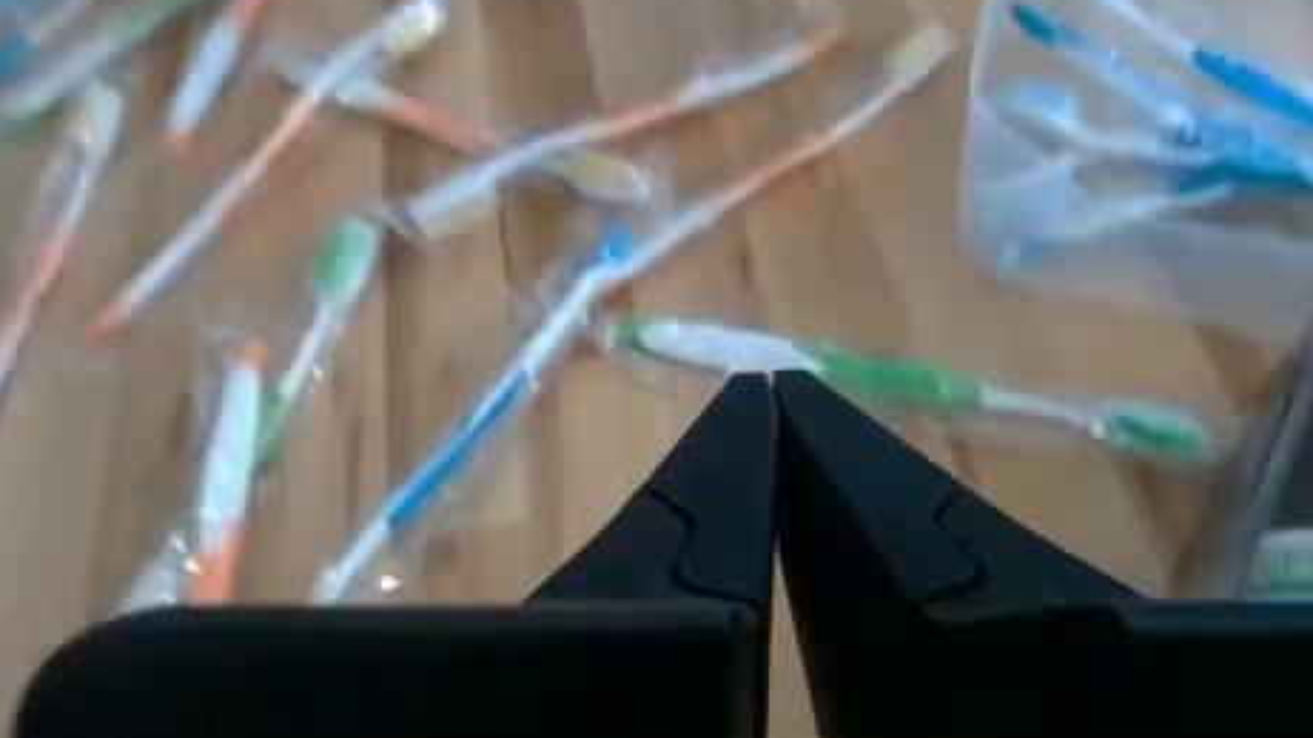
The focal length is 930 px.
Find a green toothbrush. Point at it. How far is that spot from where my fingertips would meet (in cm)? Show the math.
Where the fingertips would meet: pixel (786, 403), depth ≈ 10.9 cm
Green toothbrush: pixel (1149, 431), depth ≈ 28.4 cm
Ahead = object depth − fingertip depth = 28.4 − 10.9 = 17.5 cm
Right of the fingertips ≈ 12.9 cm
Down from the fingertips ≈ 3.9 cm
Straight-line distance = √(ahead² + right² + down²) = √(17.5² + 12.9² + 3.9²) = 22.1 cm
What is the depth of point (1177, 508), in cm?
27.2
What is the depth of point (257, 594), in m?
0.278
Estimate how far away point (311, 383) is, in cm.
31.4
